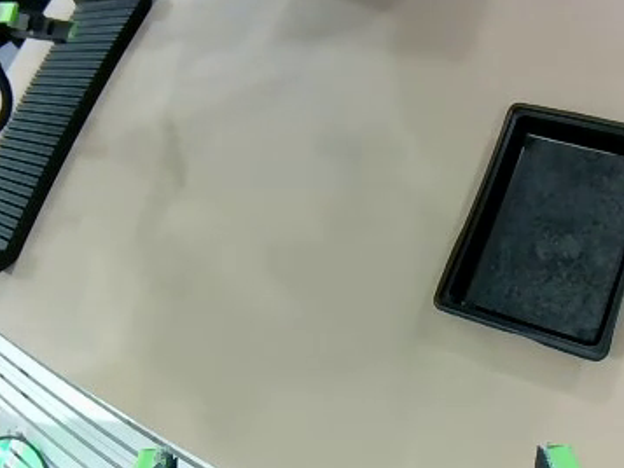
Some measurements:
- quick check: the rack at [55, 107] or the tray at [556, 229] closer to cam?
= tray
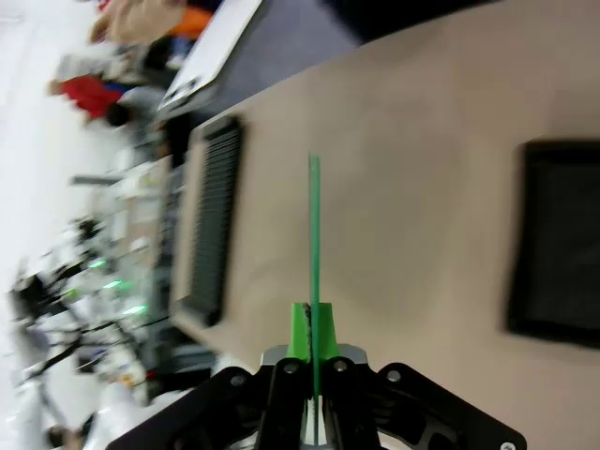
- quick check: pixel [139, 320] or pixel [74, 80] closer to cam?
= pixel [139, 320]
